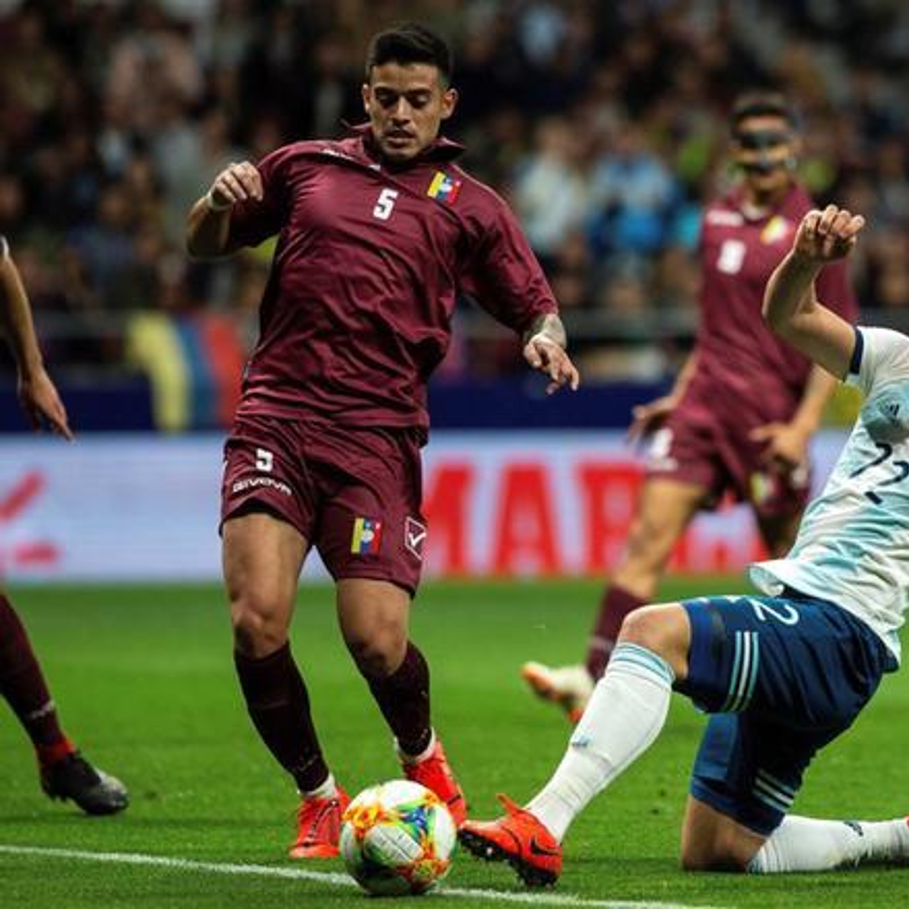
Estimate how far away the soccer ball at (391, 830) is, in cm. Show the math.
Edges: (397, 779), (397, 896)
Actual span ≈ 30.2 cm
Apparent span = 896 − 779 = 117 px
Focal length ≈ 5380 px
Distance from the camera = focal length × actual span / apparent span = 5380 × 30.2 / 117 = 1388.7 cm
